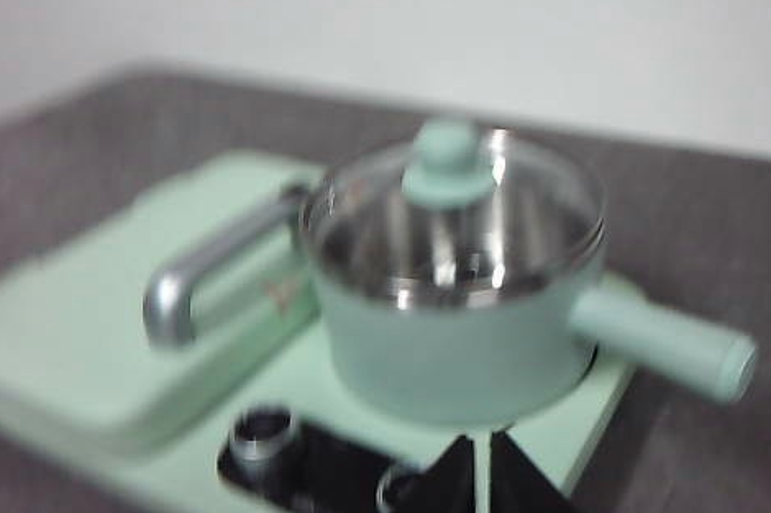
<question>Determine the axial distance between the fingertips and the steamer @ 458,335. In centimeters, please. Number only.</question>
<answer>19.9</answer>
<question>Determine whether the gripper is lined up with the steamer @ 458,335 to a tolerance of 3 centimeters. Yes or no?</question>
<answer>no</answer>
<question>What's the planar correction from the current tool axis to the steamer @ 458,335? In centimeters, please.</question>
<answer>1.0 left, 7.2 down</answer>
